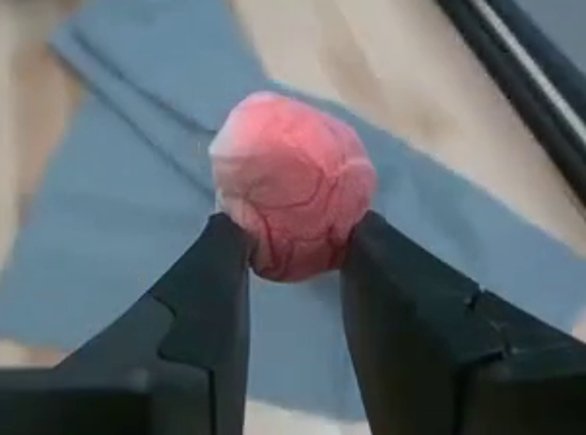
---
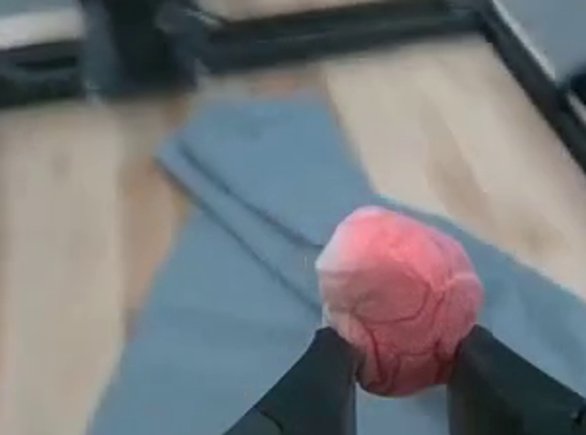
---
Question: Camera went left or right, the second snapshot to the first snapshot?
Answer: Right

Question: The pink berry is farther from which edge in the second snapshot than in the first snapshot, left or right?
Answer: Left

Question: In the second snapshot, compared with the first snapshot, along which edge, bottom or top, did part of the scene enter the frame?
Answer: Top

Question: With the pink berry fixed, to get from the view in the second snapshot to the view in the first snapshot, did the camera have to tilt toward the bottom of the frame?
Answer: Yes

